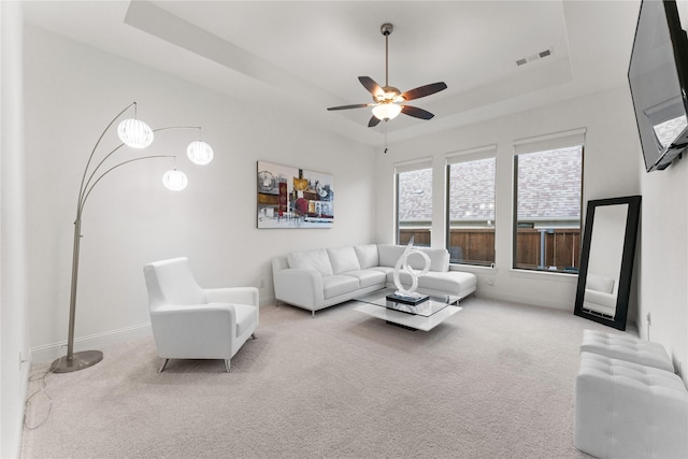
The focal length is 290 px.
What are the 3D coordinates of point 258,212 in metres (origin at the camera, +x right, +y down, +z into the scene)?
(-1.26, -0.25, 4.24)

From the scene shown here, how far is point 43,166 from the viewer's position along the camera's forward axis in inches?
101

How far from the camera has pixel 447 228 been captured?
208 inches

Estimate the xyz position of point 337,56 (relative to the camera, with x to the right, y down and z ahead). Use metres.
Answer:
(-0.08, -2.06, 3.42)

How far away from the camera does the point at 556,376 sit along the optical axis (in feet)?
7.56

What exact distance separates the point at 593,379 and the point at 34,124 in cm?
451

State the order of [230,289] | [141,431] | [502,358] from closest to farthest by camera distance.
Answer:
1. [141,431]
2. [502,358]
3. [230,289]

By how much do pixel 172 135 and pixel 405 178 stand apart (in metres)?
4.21

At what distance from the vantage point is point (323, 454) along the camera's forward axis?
1553 mm

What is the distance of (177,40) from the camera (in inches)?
110

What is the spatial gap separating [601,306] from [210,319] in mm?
4464

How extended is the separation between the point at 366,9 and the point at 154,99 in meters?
2.46

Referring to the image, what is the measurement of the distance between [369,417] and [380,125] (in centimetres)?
473

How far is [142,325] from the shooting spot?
311cm

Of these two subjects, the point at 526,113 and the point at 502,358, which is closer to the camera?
the point at 502,358

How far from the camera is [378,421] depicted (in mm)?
1803

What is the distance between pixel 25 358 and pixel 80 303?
619 mm

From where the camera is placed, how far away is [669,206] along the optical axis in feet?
6.25

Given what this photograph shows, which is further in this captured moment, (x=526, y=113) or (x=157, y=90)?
(x=526, y=113)

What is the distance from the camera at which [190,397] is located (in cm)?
205

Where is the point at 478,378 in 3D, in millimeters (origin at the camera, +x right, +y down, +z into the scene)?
(1072, 1187, 2281)

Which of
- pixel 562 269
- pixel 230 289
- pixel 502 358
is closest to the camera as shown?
pixel 502 358

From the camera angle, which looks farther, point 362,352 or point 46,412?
point 362,352
